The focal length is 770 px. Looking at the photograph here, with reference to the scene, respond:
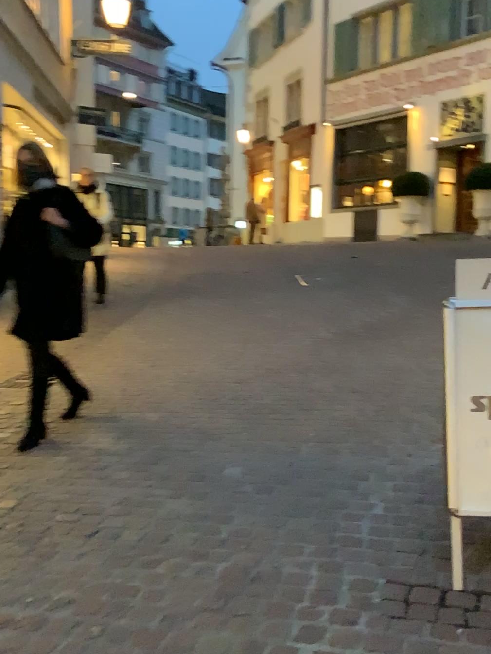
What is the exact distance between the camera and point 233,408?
4.78 m

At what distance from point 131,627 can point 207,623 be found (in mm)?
241

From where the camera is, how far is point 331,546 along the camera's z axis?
2.86 metres

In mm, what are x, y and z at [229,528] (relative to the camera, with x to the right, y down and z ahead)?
(-63, 812, 3078)

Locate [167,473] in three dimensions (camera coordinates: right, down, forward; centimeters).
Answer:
(-38, 71, 372)

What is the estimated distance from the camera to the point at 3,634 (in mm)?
2425

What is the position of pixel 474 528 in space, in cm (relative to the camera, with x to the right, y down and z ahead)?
(85, 75, 281)

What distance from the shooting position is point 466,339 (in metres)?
2.64

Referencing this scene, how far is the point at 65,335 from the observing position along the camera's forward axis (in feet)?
14.7

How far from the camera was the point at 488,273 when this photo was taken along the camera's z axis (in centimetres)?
266

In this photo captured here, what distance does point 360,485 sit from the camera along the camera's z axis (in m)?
3.42

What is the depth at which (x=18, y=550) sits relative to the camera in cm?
303

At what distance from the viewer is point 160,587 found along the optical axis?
2662mm
